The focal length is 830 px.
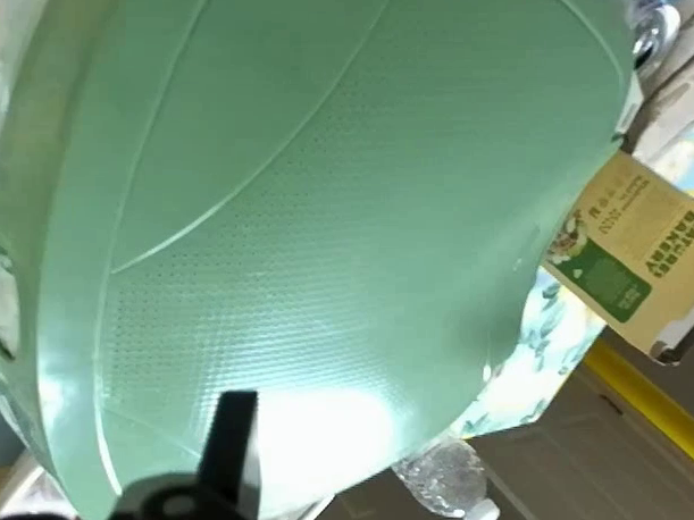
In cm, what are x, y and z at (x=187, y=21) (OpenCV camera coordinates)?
(-3.7, -5.6, 19.9)

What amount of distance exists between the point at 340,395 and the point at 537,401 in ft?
2.800

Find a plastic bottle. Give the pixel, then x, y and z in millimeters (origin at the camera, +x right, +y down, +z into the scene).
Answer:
[449, 481], at (80, 173, 640)

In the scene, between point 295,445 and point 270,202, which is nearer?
point 270,202

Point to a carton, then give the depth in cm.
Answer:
(649, 254), 77.2 cm

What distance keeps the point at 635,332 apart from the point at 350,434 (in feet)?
1.644

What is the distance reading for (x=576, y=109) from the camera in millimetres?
286

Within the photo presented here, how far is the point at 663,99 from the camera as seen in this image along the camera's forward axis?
794mm

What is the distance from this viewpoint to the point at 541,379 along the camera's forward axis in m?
1.078

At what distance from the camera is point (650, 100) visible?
0.790 m

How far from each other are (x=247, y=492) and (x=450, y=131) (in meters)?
0.154

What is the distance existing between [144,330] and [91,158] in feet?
0.194

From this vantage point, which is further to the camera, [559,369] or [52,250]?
[559,369]

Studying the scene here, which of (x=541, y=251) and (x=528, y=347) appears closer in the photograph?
(x=541, y=251)

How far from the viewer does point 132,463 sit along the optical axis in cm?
27.7

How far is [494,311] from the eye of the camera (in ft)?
1.136

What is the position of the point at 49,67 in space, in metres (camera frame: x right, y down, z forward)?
(-0.074, -0.047, 0.208)

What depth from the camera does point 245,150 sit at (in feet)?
0.728

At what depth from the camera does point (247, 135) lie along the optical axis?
0.723 ft
